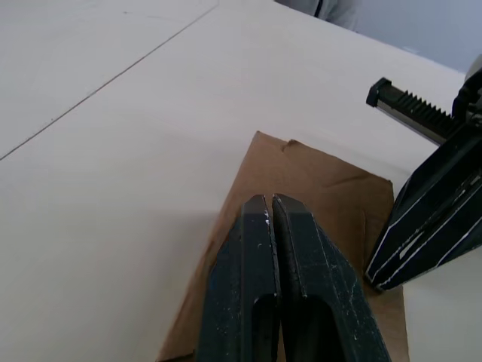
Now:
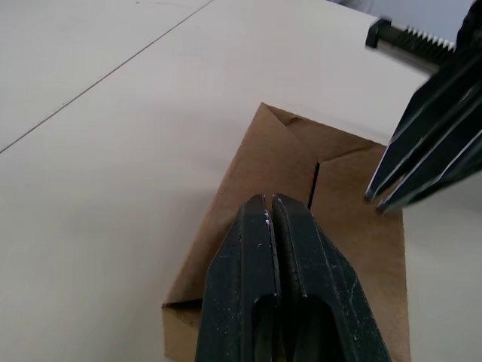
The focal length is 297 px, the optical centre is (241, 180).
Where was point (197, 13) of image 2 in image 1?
[193, 29]
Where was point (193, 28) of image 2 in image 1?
[189, 44]
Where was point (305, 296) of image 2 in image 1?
on the gripper
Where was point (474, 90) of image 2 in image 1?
moved
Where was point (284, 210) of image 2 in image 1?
on the gripper
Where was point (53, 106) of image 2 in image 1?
[41, 122]
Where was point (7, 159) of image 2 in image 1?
out of view
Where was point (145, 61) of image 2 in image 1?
[140, 77]
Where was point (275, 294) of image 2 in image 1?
on the gripper
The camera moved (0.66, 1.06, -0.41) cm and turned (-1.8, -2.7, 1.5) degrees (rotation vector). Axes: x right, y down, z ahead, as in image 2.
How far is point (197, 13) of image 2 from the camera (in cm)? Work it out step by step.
Same point in image 1: (193, 29)
Lens distortion: small
Without the rotation = (193, 29) rotated by (1.8, 2.7, -1.5) degrees = (203, 19)
Disparity in x = 203 - 197 = 6 px, too small to triangulate
Depth by eye ≈ 35.1 cm
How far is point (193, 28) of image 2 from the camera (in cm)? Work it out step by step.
Same point in image 1: (189, 44)
Lens distortion: small
Without the rotation = (189, 44) rotated by (1.8, 2.7, -1.5) degrees = (199, 35)
Disparity in y = 35 - 28 = 7 px, too small to triangulate
Depth by eye ≈ 32.6 cm
